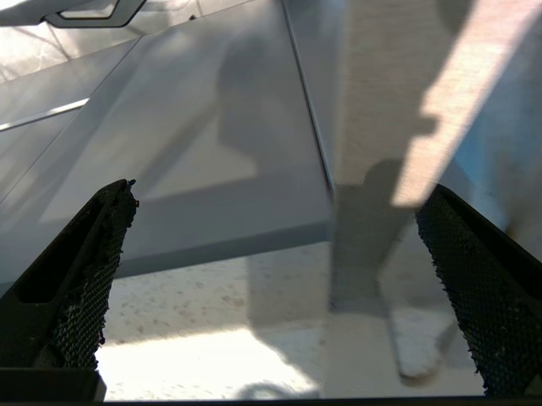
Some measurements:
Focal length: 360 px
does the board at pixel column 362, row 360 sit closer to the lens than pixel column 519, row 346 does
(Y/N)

N

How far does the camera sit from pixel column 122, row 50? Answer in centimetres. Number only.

69.7

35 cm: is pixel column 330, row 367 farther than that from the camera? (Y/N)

N

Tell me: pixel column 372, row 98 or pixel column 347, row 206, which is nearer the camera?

pixel column 372, row 98

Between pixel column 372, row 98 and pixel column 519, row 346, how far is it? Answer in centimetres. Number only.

5.8

